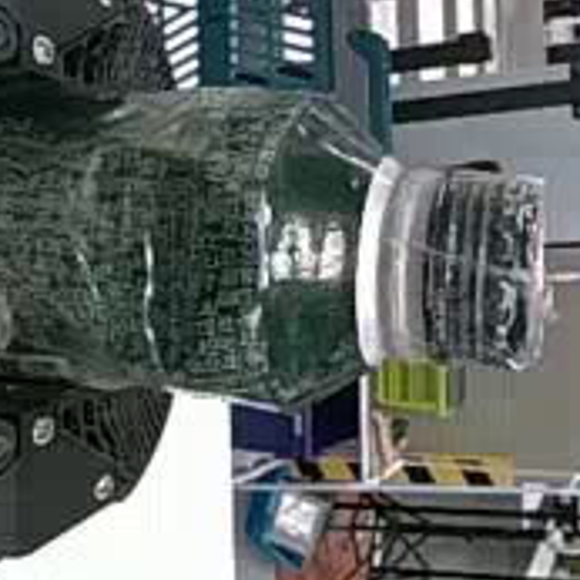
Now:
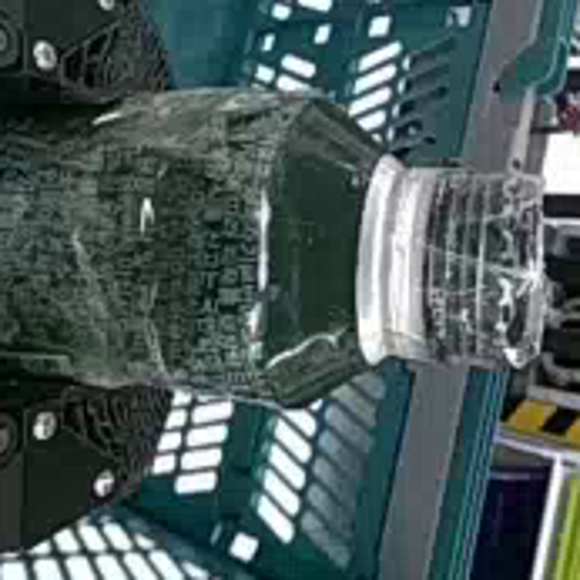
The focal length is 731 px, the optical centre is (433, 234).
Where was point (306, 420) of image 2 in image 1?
hidden
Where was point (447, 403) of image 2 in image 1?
[361, 124]
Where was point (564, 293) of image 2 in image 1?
hidden
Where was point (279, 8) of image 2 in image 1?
out of view
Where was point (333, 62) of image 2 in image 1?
out of view
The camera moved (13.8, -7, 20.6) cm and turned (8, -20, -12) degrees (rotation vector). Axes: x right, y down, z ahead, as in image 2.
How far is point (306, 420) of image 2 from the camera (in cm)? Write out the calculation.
Match in image 1: hidden, so can't triangulate
Depth by eye ≈ 36.7 cm
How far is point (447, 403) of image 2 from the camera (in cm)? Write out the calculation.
Match in image 1: (361, 124)
Lens distortion: small
Without the rotation = (361, 124) rotated by (-8, 20, 12) degrees = (633, 240)
Disparity in x = 633 - 447 = 186 px
Pixels from centre = 633 - 433 = 200 px
Depth = (focal length · move right - pixels from centre · move ahead) / disparity = (731 · 13.8 - 200 · 20.6) / 186 = (10087.8 - 4120) / 186 = 5967.8 / 186 = 32.1 cm
